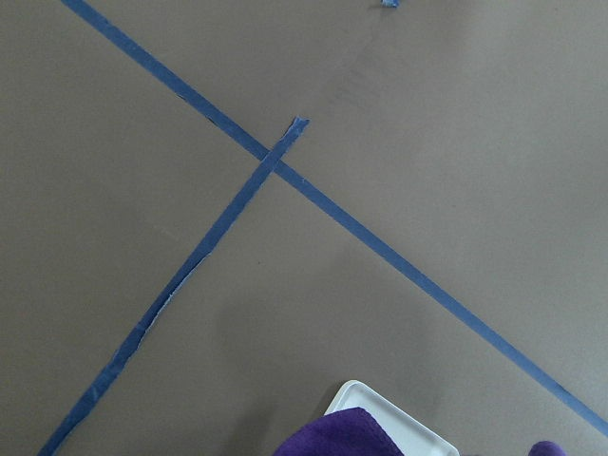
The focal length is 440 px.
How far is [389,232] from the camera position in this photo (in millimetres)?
330

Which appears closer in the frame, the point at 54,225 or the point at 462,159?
the point at 54,225

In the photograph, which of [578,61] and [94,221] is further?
[578,61]

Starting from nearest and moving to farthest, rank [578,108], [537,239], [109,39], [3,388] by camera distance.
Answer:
[3,388] < [109,39] < [537,239] < [578,108]

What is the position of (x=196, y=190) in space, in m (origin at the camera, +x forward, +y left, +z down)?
(0.290, 0.071, -0.026)

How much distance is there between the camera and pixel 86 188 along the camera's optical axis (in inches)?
10.67

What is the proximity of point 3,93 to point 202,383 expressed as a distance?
213mm

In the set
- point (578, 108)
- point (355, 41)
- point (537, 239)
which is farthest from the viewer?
point (578, 108)

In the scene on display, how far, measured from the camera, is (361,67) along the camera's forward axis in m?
0.334

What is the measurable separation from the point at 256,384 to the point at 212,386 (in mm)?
28

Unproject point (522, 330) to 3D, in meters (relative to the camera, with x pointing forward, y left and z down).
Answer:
(0.357, -0.176, 0.081)

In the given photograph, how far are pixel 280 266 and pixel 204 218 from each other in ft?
0.198

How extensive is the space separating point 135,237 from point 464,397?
0.868 feet

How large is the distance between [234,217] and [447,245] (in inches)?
6.56

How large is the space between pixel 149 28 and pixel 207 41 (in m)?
0.038

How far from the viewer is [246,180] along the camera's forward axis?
0.301 m

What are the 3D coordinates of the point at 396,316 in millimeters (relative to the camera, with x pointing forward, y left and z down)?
(325, -68, 63)

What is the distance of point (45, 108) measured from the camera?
26.8cm

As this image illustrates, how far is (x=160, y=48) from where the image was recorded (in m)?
0.291

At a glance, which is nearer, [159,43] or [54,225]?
[54,225]

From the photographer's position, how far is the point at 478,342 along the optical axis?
0.344m

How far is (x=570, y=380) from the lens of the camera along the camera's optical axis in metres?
0.367

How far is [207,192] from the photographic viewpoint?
11.51 inches
